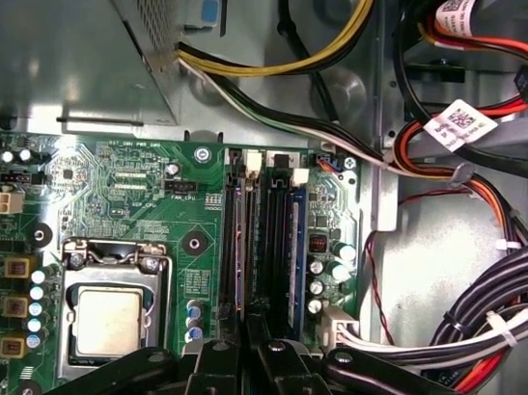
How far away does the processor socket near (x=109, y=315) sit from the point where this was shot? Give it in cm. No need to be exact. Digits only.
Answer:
18
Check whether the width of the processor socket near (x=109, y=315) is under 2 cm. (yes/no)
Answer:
no
